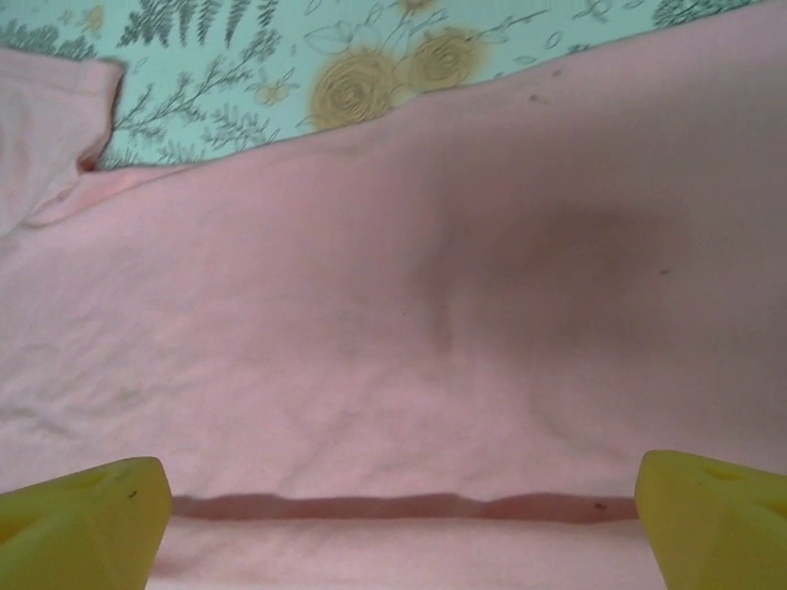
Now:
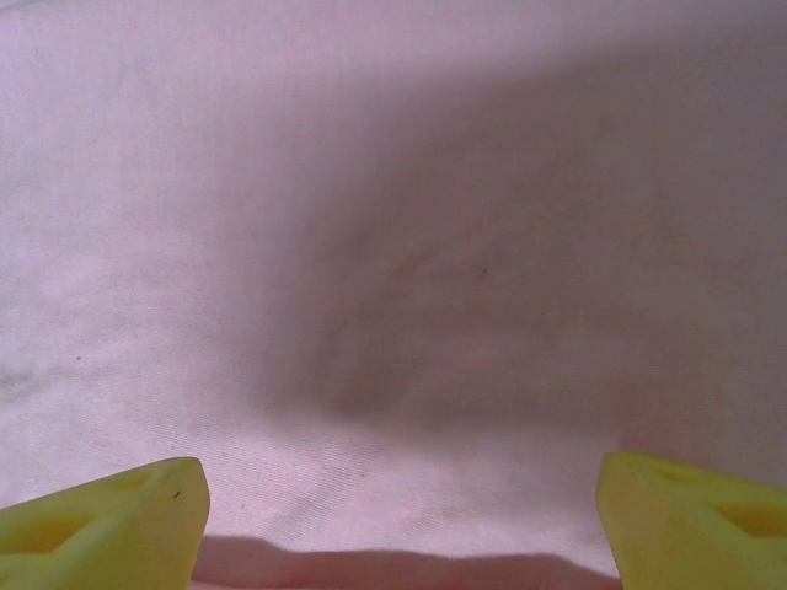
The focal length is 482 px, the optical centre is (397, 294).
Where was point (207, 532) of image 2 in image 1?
[238, 491]
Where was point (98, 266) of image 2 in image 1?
[187, 321]
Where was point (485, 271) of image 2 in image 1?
[406, 314]
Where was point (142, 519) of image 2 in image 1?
on the gripper
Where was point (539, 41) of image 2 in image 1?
[433, 187]
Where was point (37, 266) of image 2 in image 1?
[151, 322]
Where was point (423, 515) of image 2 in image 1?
[371, 470]
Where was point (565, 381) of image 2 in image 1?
[452, 378]
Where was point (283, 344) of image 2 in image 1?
[292, 364]
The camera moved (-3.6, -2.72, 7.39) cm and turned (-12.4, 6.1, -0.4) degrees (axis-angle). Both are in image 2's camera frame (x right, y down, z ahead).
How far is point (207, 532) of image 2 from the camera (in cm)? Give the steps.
In image 1: (238, 491)
Lens distortion: small
With the camera's turn undone = (238, 491) rotated by (12.4, -6.1, 0.4) degrees = (190, 382)
Disparity in y = 382 - 532 = -150 px
Pixels from centre = 382 - 294 = 88 px
Depth = (focal length × move down - pixels from centre × move ahead) / disparity = (482 × (-2.72) - 88 × 7.39) / (-150) = (-1311.04 - 650.32) / (-150) = -1961.36 / (-150) = 13.1 cm
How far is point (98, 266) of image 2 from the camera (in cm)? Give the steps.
In image 1: (187, 321)
Lens distortion: small
With the camera's turn undone = (187, 321) rotated by (12.4, -6.1, 0.4) degrees = (120, 213)
Disparity in y = 213 - 266 = -53 px
Pixels from centre = 213 - 294 = -81 px
Depth = (focal length × move down - pixels from centre × move ahead) / disparity = (482 × (-2.72) - (-81) × 7.39) / (-53) = (-1311.04 - (-598.59)) / (-53) = -712.45 / (-53) = 13.4 cm
